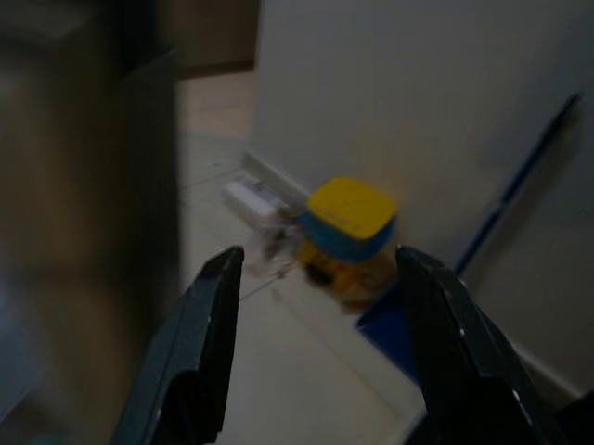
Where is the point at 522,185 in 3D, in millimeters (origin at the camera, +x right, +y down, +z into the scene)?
(479, -78, 835)

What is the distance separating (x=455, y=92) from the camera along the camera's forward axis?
846 mm

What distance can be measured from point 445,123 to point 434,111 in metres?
0.036

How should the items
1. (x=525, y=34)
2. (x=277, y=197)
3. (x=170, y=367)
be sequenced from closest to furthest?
(x=170, y=367) < (x=525, y=34) < (x=277, y=197)

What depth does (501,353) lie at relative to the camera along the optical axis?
71 mm

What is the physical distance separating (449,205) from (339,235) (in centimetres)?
27.6

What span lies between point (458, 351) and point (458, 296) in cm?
1.3

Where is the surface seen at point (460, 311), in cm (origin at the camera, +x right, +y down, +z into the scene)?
(3.3, 1.8, 8.0)

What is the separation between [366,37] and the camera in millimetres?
887

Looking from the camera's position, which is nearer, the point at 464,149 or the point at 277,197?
the point at 464,149

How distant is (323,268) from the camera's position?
43.96 inches

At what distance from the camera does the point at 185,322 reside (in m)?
0.078

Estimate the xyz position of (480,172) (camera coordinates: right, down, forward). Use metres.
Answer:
(0.404, -0.110, 0.868)

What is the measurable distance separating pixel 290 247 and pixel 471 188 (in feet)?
1.755

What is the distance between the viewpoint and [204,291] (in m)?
0.085

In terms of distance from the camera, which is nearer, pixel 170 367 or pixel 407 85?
pixel 170 367

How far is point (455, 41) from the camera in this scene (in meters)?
0.825

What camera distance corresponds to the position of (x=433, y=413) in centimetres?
8.4

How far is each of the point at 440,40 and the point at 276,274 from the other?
0.743m

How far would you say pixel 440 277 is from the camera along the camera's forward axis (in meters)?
0.089

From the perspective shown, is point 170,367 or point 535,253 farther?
point 535,253

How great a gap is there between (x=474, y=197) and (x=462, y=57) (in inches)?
12.12

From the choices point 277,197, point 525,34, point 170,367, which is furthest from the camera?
point 277,197
